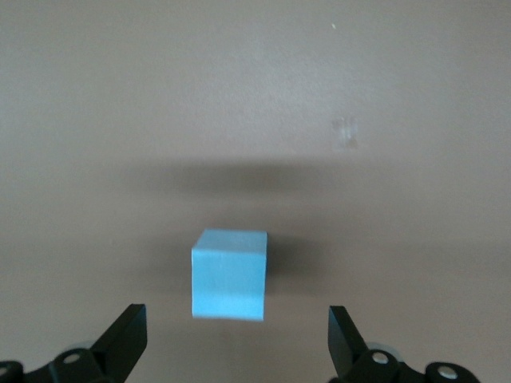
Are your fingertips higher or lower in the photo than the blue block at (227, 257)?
lower

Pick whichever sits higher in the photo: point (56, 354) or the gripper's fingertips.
the gripper's fingertips

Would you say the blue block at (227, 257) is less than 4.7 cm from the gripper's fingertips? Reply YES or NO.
NO

